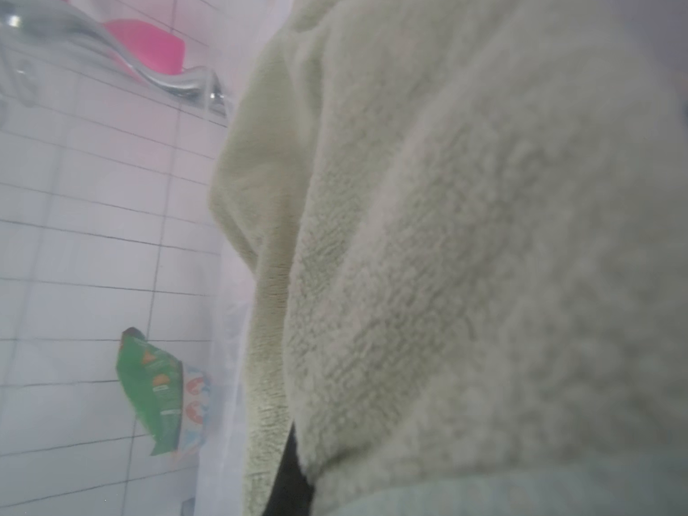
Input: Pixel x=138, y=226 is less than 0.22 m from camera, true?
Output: No.
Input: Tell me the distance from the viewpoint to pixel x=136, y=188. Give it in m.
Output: 0.53 m.
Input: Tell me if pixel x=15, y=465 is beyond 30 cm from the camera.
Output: Yes.
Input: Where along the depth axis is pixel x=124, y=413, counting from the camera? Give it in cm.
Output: 47 cm.
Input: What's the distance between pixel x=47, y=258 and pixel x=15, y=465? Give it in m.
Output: 0.27 m.
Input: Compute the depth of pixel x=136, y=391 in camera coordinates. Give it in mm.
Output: 325 mm.
